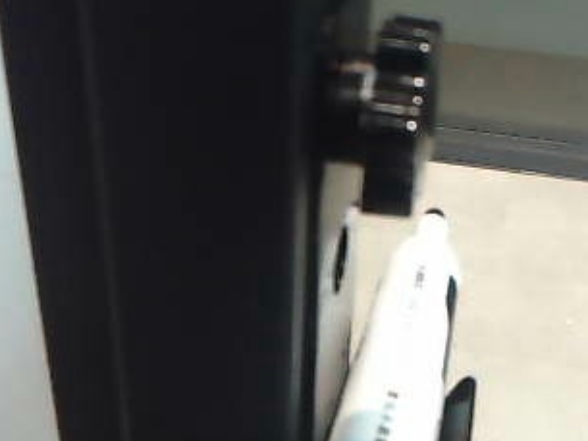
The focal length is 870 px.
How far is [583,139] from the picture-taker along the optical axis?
1.802 metres

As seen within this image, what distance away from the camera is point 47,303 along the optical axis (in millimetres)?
109

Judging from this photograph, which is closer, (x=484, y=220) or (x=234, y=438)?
(x=234, y=438)

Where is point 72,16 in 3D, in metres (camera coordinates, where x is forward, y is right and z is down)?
(0.082, -0.020, -0.019)

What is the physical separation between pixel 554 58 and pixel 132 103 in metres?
1.754

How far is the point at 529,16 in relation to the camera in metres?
1.682

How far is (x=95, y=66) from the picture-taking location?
83mm

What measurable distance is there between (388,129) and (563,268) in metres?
1.580

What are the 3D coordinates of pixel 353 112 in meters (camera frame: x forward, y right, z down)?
(0.089, 0.006, -0.011)

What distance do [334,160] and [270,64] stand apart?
0.018m

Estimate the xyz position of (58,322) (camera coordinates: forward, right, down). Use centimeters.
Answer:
(10.9, -2.7, 1.2)

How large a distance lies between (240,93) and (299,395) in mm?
40

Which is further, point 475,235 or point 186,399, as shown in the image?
point 475,235

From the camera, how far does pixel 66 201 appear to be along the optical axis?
0.318ft

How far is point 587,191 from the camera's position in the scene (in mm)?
1816

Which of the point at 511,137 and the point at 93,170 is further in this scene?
the point at 511,137

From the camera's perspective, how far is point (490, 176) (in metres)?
1.855

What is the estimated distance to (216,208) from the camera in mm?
88

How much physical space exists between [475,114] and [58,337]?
1.780 m

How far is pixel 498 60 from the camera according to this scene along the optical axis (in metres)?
1.749

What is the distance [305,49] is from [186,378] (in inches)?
1.65
